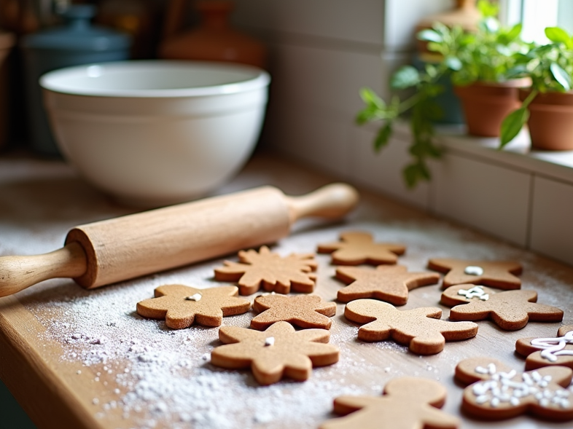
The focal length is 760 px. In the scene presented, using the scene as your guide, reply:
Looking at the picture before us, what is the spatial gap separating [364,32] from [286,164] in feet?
1.03

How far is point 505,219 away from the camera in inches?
40.7

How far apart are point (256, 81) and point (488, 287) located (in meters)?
0.49

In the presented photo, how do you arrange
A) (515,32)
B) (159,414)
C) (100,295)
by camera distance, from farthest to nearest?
(515,32) → (100,295) → (159,414)

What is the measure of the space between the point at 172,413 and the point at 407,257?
45 centimetres

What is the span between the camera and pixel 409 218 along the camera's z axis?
1136 mm

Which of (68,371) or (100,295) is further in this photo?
(100,295)

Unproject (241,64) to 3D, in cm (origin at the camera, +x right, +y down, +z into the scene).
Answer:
(-8, -27, 139)

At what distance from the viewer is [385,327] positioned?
74 cm

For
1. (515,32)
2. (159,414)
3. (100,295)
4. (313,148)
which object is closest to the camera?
(159,414)

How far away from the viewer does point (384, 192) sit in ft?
4.15

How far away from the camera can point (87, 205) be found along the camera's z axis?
3.84 ft

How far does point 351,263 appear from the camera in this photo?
0.94 meters

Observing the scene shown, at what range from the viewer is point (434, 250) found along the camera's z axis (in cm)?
100

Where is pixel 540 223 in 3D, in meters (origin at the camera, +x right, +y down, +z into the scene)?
(0.33, 0.01, 0.98)

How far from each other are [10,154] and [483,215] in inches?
36.7

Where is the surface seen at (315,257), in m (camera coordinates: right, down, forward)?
(0.04, 0.06, 0.98)

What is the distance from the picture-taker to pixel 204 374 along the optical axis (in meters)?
0.67

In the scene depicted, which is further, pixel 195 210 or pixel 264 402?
pixel 195 210

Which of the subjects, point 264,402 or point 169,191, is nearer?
point 264,402

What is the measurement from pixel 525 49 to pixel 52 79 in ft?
2.37

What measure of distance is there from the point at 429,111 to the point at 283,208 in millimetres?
283

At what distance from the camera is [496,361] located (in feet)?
2.21
